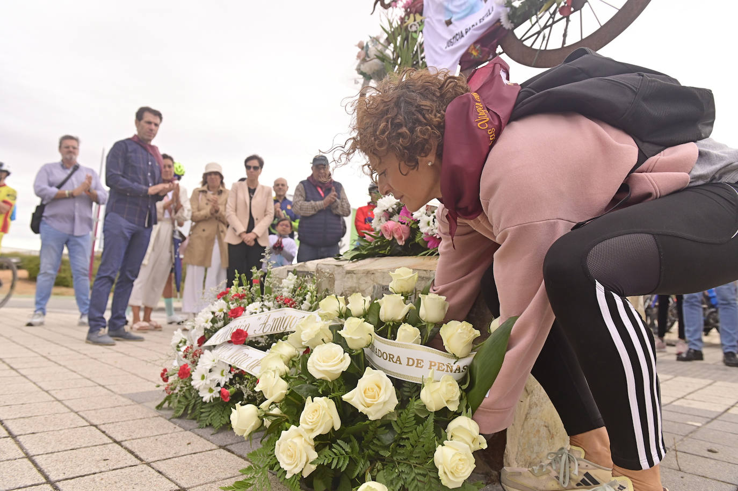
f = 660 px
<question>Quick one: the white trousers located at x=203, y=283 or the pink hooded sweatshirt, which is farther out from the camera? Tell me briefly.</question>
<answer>That's the white trousers.</answer>
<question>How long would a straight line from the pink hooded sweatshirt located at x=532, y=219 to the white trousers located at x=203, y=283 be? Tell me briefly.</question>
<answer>Best guess: 3.73 m.</answer>
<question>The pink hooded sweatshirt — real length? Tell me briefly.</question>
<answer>Probably 0.77 m.</answer>
